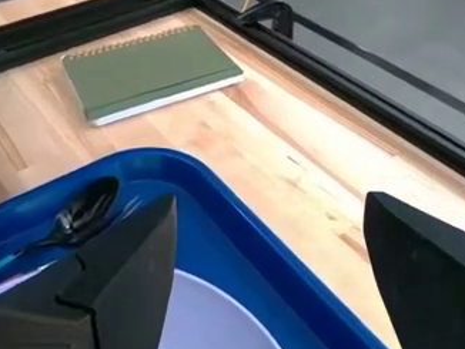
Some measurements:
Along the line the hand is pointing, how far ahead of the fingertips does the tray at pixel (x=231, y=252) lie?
around 206 millimetres
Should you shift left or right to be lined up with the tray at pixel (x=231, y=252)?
left
